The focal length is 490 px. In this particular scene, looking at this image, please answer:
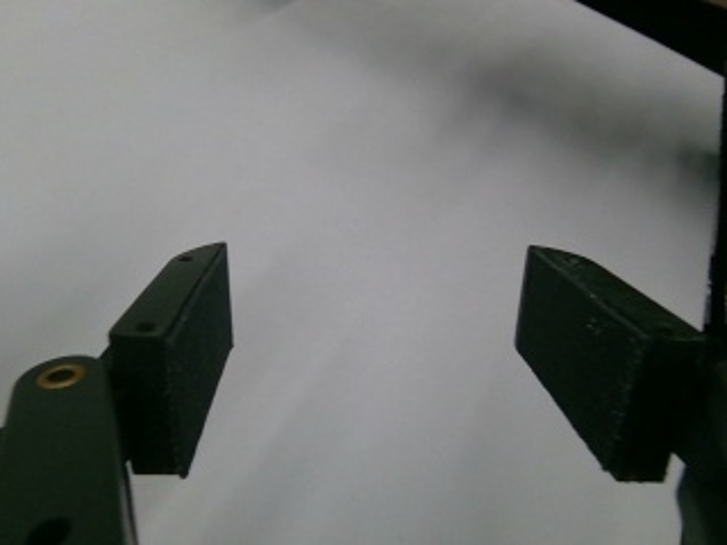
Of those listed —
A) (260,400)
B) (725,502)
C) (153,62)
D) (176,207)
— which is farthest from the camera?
(153,62)

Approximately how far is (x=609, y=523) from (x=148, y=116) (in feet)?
0.878

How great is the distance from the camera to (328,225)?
0.760 ft

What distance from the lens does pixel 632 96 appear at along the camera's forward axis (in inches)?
14.58

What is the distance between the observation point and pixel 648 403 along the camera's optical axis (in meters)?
0.078

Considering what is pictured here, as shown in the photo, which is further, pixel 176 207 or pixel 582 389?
pixel 176 207

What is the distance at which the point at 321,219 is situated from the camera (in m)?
0.233

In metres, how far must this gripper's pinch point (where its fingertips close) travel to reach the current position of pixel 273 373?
0.090

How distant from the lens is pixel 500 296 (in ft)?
0.780

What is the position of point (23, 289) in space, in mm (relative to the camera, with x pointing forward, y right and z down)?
(175, -128, 6)

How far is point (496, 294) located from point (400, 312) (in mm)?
51

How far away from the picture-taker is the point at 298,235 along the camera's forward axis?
224mm

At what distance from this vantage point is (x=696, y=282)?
0.925 ft

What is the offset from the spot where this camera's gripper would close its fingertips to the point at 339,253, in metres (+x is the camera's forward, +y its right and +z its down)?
(0.113, -0.013, -0.011)

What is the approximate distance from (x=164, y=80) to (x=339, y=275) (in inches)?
5.66

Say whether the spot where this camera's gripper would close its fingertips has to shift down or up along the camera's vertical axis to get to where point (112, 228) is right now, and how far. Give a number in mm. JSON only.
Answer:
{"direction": "up", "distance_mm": 21}

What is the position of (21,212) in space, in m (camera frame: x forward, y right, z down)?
(0.191, -0.140, -0.025)

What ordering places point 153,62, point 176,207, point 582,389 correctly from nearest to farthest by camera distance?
1. point 582,389
2. point 176,207
3. point 153,62

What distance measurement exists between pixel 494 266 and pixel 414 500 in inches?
4.66

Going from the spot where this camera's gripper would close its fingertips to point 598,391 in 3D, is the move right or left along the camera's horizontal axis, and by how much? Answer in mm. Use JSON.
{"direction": "right", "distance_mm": 38}

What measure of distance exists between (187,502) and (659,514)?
18.0cm

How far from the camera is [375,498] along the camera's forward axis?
0.567ft

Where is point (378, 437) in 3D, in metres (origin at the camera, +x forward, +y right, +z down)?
(0.185, 0.005, 0.061)

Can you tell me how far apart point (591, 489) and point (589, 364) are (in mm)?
140

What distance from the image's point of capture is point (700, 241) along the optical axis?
0.993 ft

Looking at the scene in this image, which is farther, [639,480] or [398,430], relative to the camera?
[398,430]

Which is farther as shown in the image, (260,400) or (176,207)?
(176,207)
